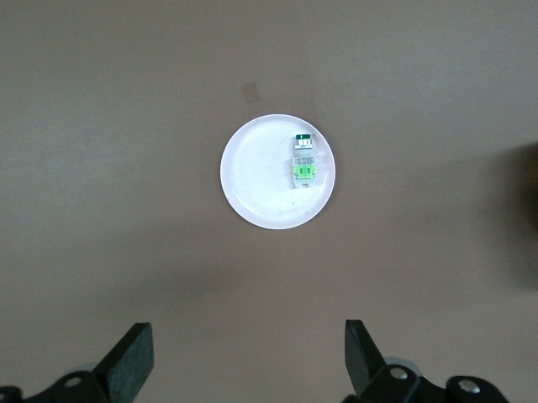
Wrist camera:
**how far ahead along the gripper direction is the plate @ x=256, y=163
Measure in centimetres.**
38.4cm more.

